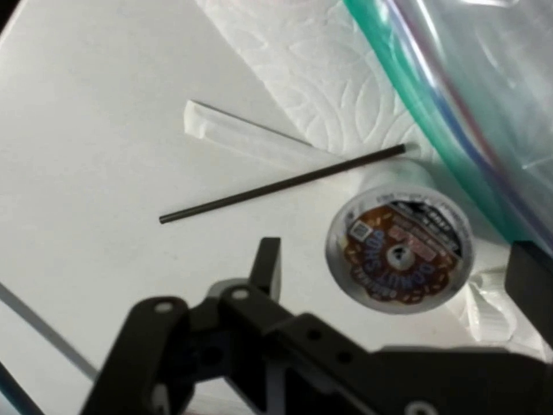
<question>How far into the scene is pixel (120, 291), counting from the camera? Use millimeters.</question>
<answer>239 millimeters.</answer>
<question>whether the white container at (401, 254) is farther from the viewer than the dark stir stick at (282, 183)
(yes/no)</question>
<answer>No</answer>
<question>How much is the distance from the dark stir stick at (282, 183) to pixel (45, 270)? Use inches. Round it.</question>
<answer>Approximately 6 inches.</answer>
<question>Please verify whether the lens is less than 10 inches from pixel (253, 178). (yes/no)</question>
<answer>Yes</answer>
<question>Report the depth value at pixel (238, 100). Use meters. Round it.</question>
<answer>About 0.17 meters.</answer>
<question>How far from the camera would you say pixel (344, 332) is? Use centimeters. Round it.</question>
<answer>It's roughly 22 centimeters from the lens.</answer>
